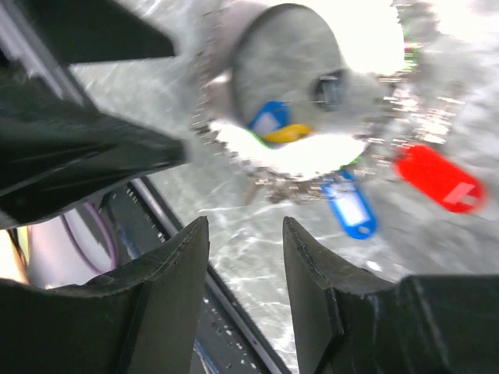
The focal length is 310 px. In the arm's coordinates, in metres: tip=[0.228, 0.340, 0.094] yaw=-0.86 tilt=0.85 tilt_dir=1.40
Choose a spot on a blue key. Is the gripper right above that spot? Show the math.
Blue key: pixel (348, 204)
Spot straight below the gripper: (317, 188)
Offset right in the picture ≈ 0.023 m
Offset up in the picture ≈ -0.008 m
Picture right, in the arm's axes = (cos(yaw), sin(yaw)) = (cos(-0.86), sin(-0.86)) = (0.652, -0.758)
Picture up, in the arm's axes = (-sin(yaw), cos(yaw)) = (0.758, 0.652)
Move = offset right * picture right + offset up * picture up = 0.023 * (0.652, -0.758) + (-0.008) * (0.758, 0.652) = (0.009, -0.023) m
New position = tip + move = (0.228, 0.340) + (0.009, -0.023) = (0.237, 0.317) m
Distance to move = sqrt(0.009^2 + (-0.023)^2) = 0.025 m
Lined up (within 0.02 m)? 0.025 >= 0.02, so no
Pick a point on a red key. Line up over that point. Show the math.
Red key: pixel (446, 183)
Spot straight below the gripper: (317, 188)
Offset right in the picture ≈ 0.075 m
Offset up in the picture ≈ 0.016 m
Picture right, in the arm's axes = (cos(yaw), sin(yaw)) = (cos(-0.86), sin(-0.86)) = (0.652, -0.758)
Picture up, in the arm's axes = (-sin(yaw), cos(yaw)) = (0.758, 0.652)
Move = offset right * picture right + offset up * picture up = 0.075 * (0.652, -0.758) + 0.016 * (0.758, 0.652) = (0.061, -0.046) m
New position = tip + move = (0.228, 0.340) + (0.061, -0.046) = (0.289, 0.294) m
Distance to move = sqrt(0.061^2 + (-0.046)^2) = 0.076 m
Lined up before the move (within 0.02 m)? 0.076 >= 0.02, so no
